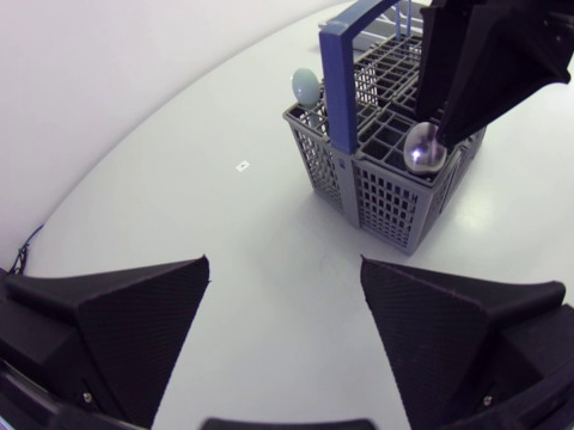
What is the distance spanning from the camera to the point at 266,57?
56.3 cm

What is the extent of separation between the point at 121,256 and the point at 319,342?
0.317m

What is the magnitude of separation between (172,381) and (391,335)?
27.7 centimetres

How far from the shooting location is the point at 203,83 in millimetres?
579

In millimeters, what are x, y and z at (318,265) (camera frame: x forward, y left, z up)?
(277, -33, -53)

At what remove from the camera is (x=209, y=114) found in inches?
19.24

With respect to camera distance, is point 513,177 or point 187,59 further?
point 187,59

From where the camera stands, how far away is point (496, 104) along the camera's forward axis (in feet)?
0.297

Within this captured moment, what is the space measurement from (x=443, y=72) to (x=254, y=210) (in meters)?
0.259

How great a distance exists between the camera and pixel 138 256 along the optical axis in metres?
0.352

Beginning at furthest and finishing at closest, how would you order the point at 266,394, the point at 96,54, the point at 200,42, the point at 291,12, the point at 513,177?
1. the point at 291,12
2. the point at 200,42
3. the point at 96,54
4. the point at 513,177
5. the point at 266,394

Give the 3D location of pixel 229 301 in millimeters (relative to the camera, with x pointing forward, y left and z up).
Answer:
(282, 63, -96)

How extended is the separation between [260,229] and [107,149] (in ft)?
1.658

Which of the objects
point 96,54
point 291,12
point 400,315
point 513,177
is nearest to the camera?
point 400,315

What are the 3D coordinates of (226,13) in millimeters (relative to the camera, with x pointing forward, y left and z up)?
(543, 157, 513)

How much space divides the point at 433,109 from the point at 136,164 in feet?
1.681

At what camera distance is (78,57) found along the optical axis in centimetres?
37.5

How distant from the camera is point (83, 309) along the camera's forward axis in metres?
0.039

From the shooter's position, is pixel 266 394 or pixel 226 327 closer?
pixel 266 394

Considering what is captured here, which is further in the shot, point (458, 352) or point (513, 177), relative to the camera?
point (513, 177)

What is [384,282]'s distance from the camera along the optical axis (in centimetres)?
8.5

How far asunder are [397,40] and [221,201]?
1.025ft

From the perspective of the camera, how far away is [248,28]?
60.7 cm
